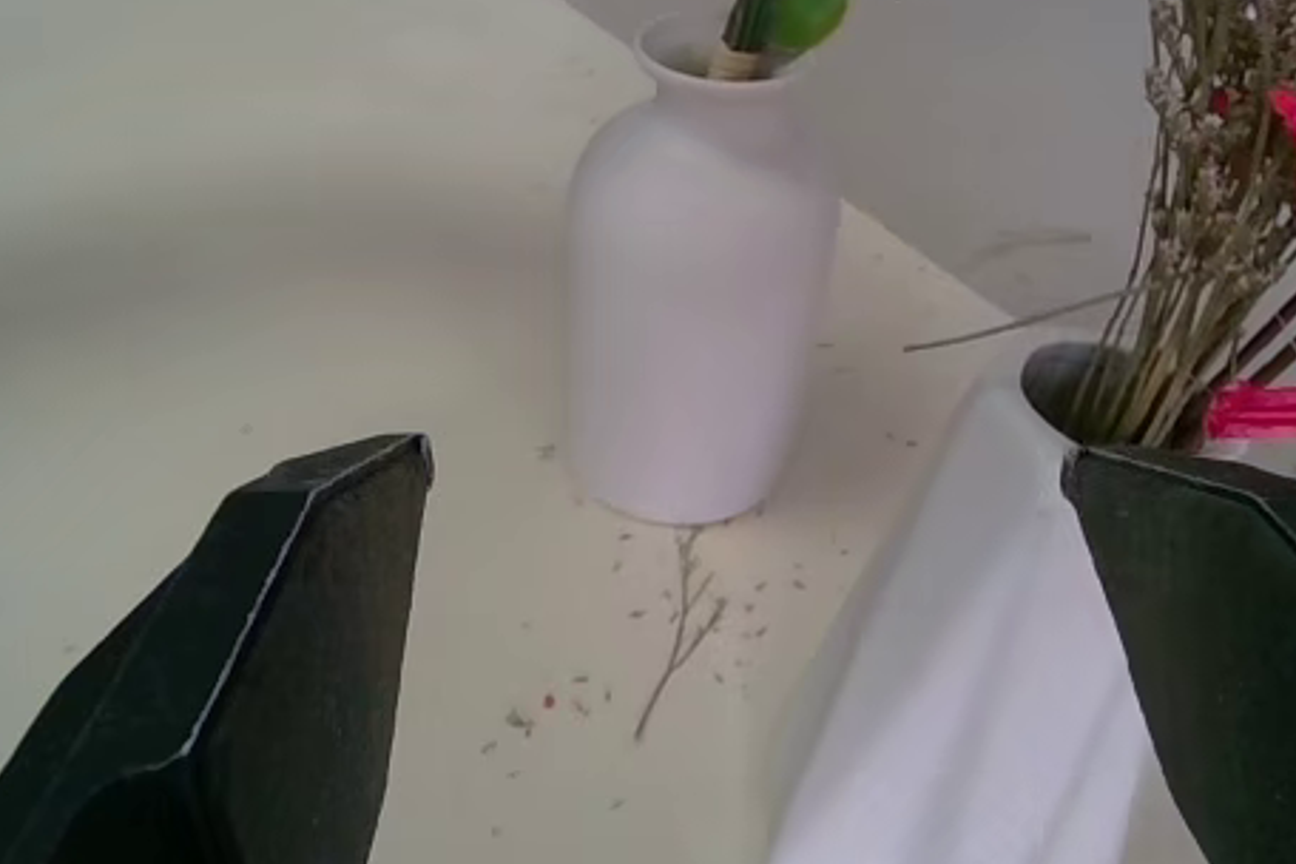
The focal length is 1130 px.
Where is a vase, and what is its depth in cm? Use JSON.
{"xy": [703, 220], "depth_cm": 28.4}
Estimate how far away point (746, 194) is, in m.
0.284
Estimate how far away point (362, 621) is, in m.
0.084
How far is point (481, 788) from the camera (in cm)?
27.8
